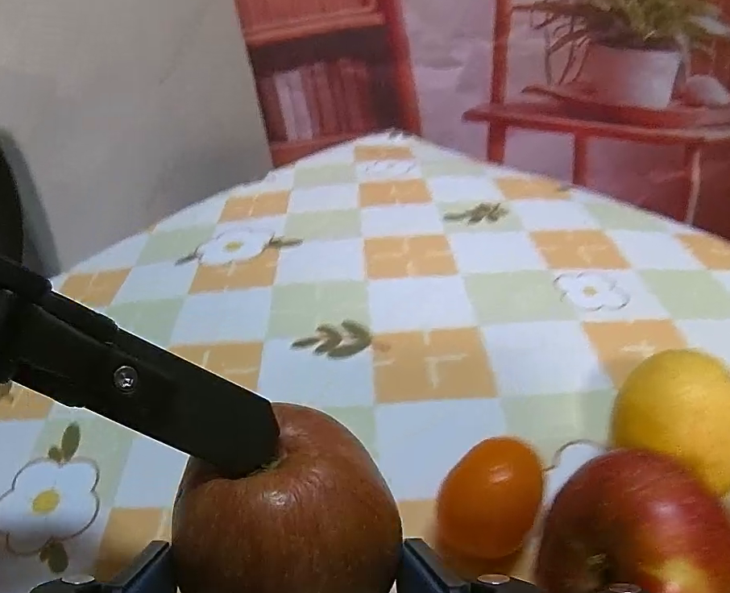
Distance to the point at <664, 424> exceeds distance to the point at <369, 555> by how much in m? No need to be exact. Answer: 0.06 m
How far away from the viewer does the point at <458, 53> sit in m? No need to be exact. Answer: 0.76 m
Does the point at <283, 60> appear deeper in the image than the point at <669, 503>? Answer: Yes
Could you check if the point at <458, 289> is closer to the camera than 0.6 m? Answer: Yes
